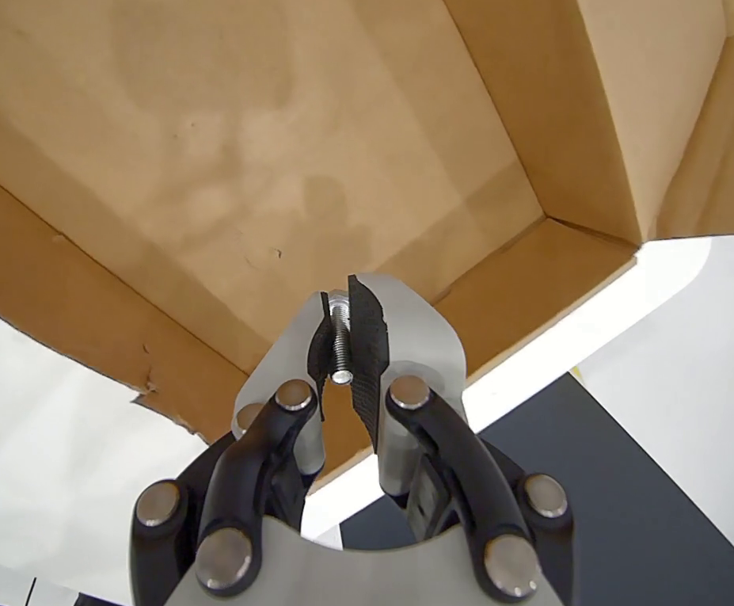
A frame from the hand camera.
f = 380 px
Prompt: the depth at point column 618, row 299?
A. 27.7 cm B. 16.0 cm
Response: A

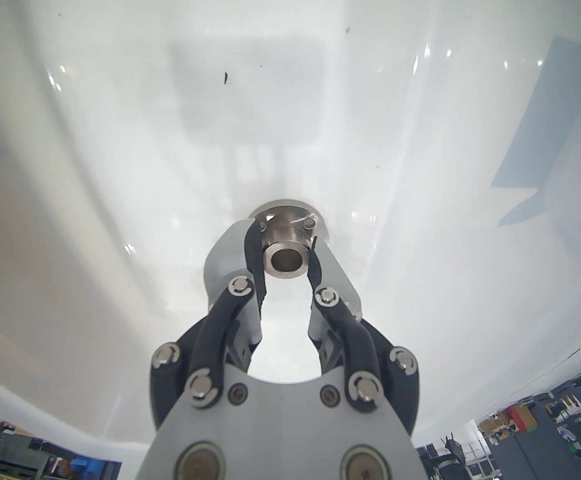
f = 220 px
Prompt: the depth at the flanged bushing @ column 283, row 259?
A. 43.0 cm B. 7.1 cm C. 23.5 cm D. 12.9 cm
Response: D

